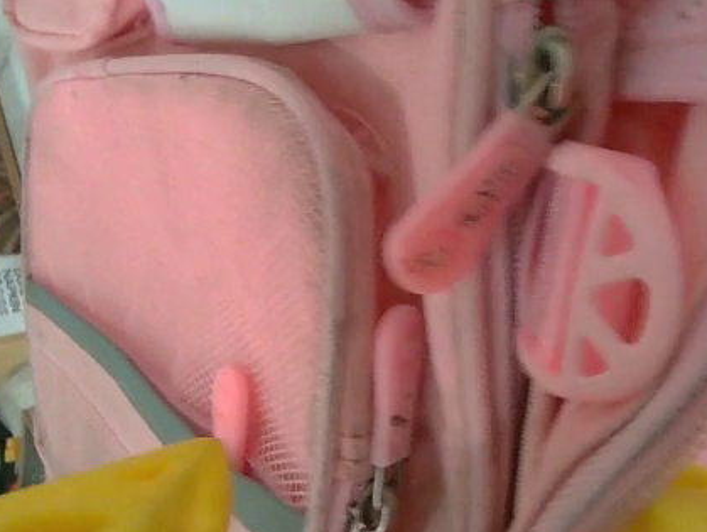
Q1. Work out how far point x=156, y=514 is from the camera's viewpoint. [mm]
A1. about 75 mm

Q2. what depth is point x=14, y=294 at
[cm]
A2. about 43.1 cm

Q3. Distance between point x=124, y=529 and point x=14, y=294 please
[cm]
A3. about 40.6 cm

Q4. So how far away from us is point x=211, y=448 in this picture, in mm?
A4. about 92 mm

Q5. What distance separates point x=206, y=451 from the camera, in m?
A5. about 0.090 m

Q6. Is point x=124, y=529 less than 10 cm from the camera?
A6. yes

